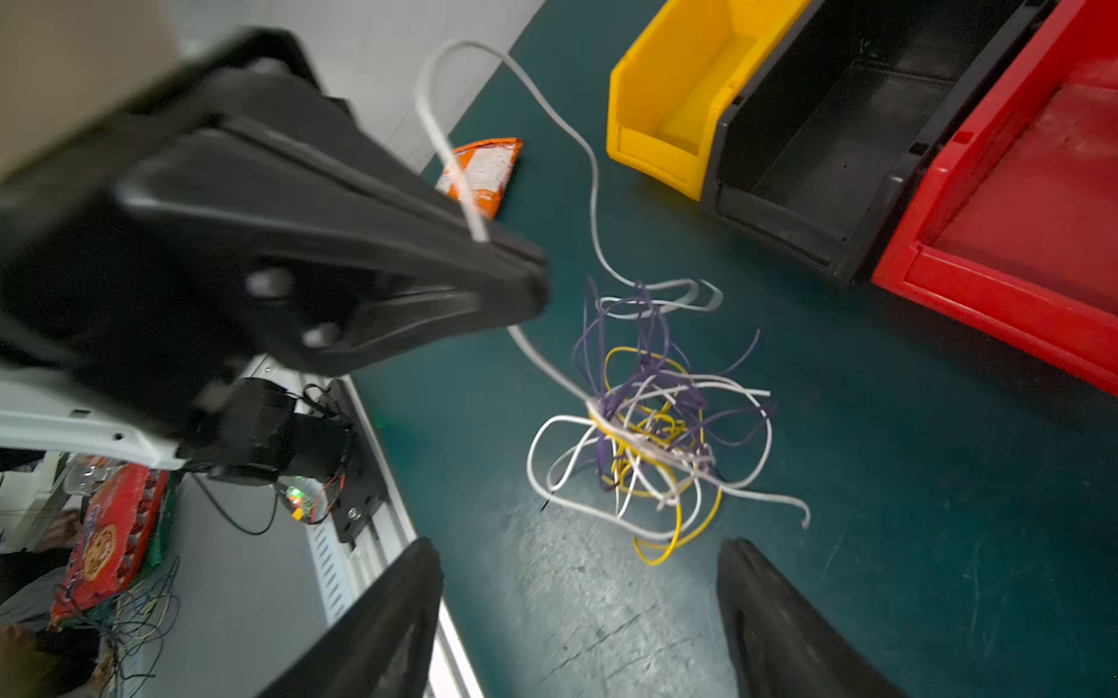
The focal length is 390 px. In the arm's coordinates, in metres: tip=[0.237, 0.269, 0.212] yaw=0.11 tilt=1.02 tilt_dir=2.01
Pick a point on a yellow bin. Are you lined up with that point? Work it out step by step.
Yellow bin: pixel (704, 45)
Where the gripper would land if lowered vertically: (720, 561)
Gap right in the image ≈ 0.057 m, ignoring height (the point only appears left of the landing spot because of the viewpoint)
Gap up in the image ≈ 0.399 m
Image right, in the arm's axes = (cos(yaw), sin(yaw)) = (cos(0.11), sin(0.11)) = (0.994, 0.110)
Image up, in the arm's axes = (-sin(yaw), cos(yaw)) = (-0.110, 0.994)
Move = gap right · image right + gap up · image up = 0.057 · (0.994, 0.110) + 0.399 · (-0.110, 0.994) = (0.013, 0.403) m
New position = tip + move = (0.237, 0.269) + (0.013, 0.403) = (0.250, 0.672) m
Distance to move = √(0.013² + 0.403²) = 0.403 m
Lined up (within 0.02 m)? 0.403 ≥ 0.02, so no
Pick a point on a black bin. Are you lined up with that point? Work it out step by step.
Black bin: pixel (836, 127)
Where the gripper would land if lowered vertically: (720, 561)
Gap right in the image ≈ 0.138 m
Gap up in the image ≈ 0.291 m
Image right, in the arm's axes = (cos(yaw), sin(yaw)) = (cos(0.11), sin(0.11)) = (0.994, 0.110)
Image up, in the arm's axes = (-sin(yaw), cos(yaw)) = (-0.110, 0.994)
Move = gap right · image right + gap up · image up = 0.138 · (0.994, 0.110) + 0.291 · (-0.110, 0.994) = (0.105, 0.304) m
New position = tip + move = (0.237, 0.269) + (0.105, 0.304) = (0.342, 0.573) m
Distance to move = √(0.105² + 0.304²) = 0.322 m
Lined up (within 0.02 m)? 0.322 ≥ 0.02, so no
